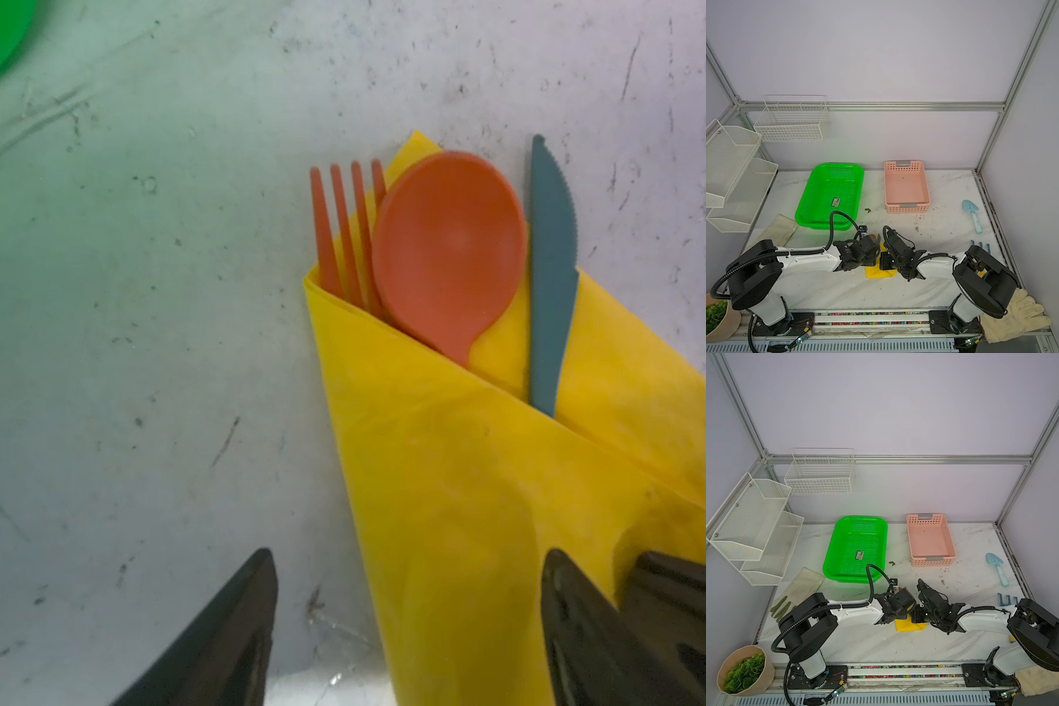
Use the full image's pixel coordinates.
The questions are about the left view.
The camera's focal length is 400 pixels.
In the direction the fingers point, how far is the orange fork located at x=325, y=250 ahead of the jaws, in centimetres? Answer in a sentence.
The fingertips would come level with the orange fork located at x=325, y=250 after a forward move of 4.6 cm.
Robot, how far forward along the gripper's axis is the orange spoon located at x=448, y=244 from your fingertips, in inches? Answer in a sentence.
Looking down the gripper's axis, the fingertips are behind the orange spoon located at x=448, y=244 by 1.6 in.
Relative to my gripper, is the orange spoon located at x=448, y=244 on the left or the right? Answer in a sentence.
To line up with the orange spoon located at x=448, y=244, the gripper must shift right.
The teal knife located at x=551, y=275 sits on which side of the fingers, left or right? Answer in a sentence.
In the photo, the teal knife located at x=551, y=275 is found to the right of the gripper.
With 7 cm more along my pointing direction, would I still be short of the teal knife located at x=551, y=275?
No.
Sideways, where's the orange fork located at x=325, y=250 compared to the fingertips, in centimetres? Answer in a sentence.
In the left-right direction, the orange fork located at x=325, y=250 is displaced from the claw by 2.2 cm to the left.
